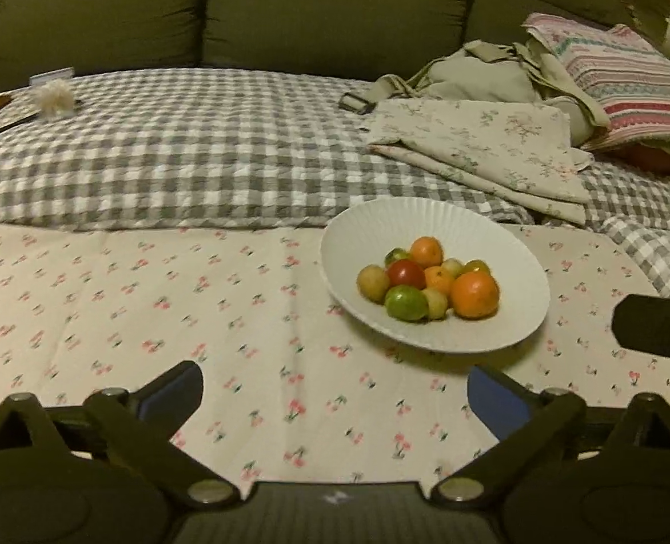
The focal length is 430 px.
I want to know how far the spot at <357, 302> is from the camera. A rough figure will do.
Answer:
Close to 0.33 meters.
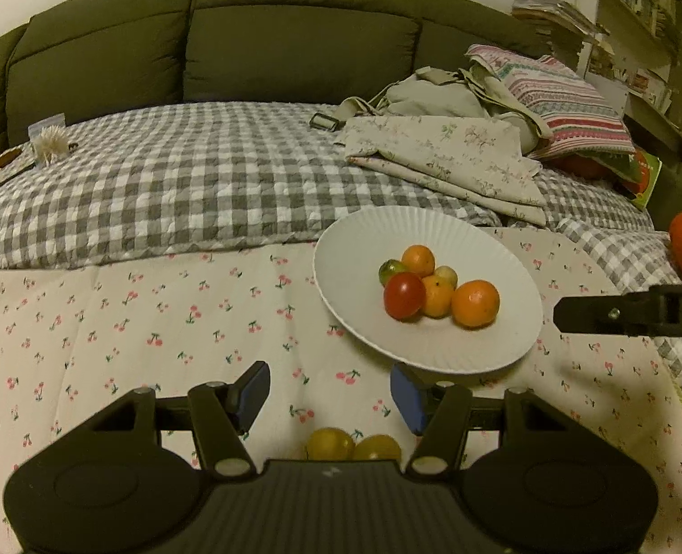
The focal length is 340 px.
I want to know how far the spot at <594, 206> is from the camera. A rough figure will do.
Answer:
Close to 0.49 meters.
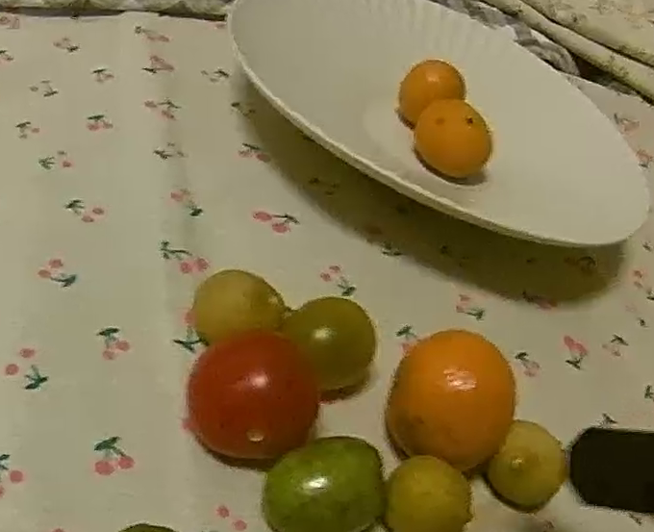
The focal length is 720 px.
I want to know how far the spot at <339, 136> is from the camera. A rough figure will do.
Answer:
Close to 0.31 meters.
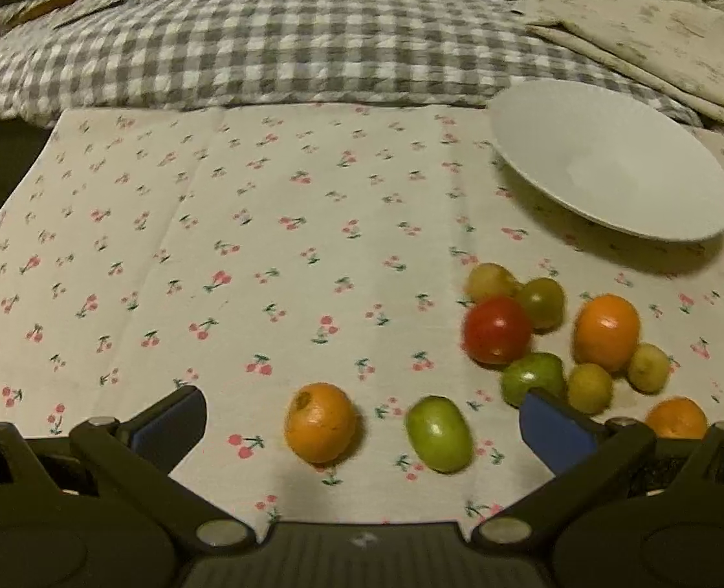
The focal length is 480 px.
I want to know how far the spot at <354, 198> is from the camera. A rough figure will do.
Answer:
Close to 0.33 meters.
